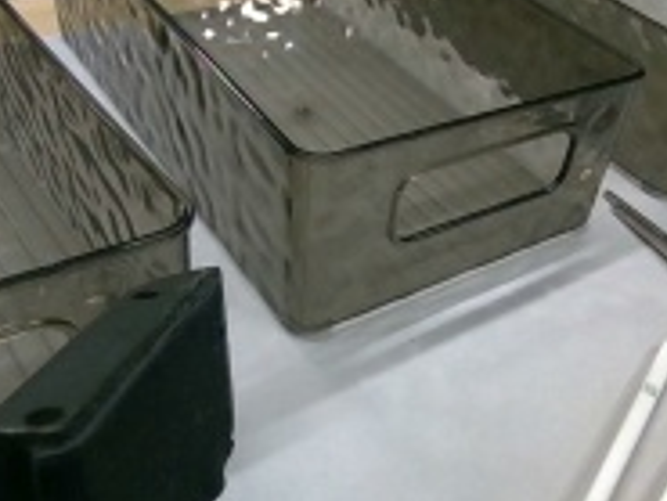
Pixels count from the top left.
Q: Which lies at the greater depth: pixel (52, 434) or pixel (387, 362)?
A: Pixel (387, 362)
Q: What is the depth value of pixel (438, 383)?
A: 26.4 centimeters
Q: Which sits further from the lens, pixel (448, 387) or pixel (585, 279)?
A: Pixel (585, 279)
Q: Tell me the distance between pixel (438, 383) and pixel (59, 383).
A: 20.4 centimeters
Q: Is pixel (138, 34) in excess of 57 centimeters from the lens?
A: No
